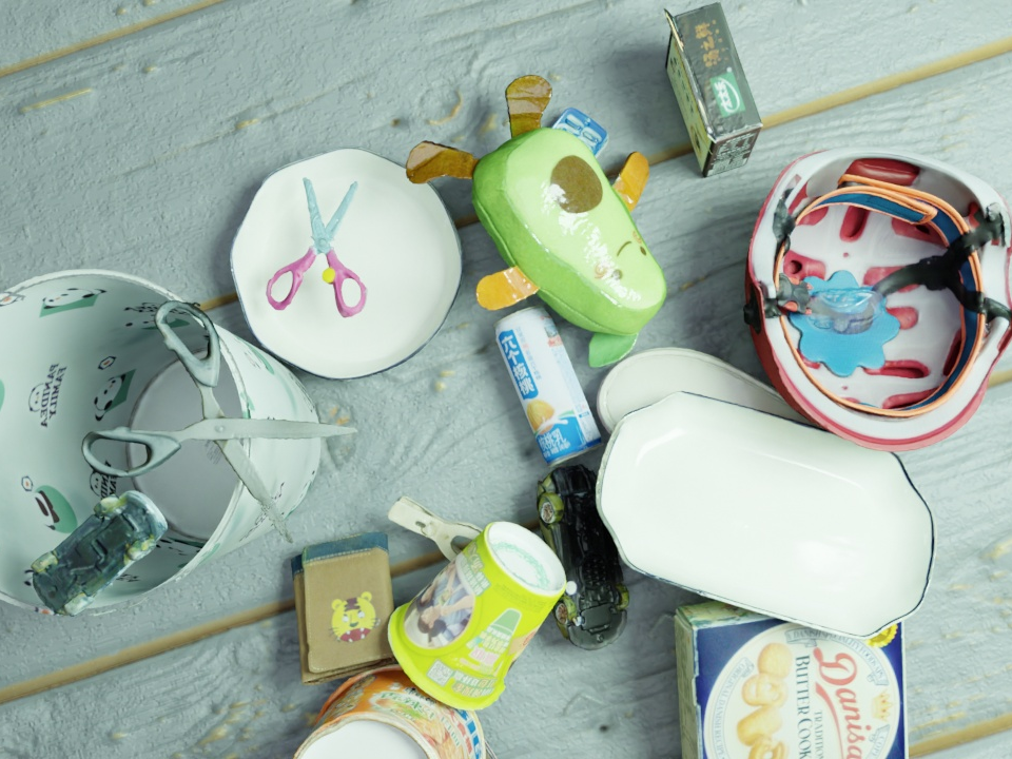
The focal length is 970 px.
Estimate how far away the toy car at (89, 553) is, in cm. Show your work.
Edge pixels: (41, 602), (154, 503)
Real size across the line of sight ≈ 9.4 cm
Apparent size = sqrt((154 - 41)^2 + (602 - 503)^2) = 150 px
Distance from the camera = focal length * real size / apparent size = 970 * 9.4 / 150 = 60.8 cm
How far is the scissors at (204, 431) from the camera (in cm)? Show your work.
Edge pixels: (155, 318), (355, 431)
Real size across the line of sight ≈ 14.8 cm
Apparent size = sqrt((355 - 155)^2 + (431 - 318)^2) = 230 px
Distance from the camera = focal length * real size / apparent size = 970 * 14.8 / 230 = 62.4 cm
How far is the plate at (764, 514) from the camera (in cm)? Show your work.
Edge pixels: (600, 465), (932, 564)
Real size across the line of sight ≈ 27.4 cm
Apparent size = sqrt((932 - 600)^2 + (564 - 465)^2) = 346 px
Distance from the camera = focal length * real size / apparent size = 970 * 27.4 / 346 = 76.8 cm
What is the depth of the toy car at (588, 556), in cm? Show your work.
Edge pixels: (569, 464), (597, 649)
Real size across the line of sight ≈ 16.0 cm
Apparent size = sqrt((597 - 569)^2 + (649 - 464)^2) = 187 px
Distance from the camera = focal length * real size / apparent size = 970 * 16.0 / 187 = 83.0 cm
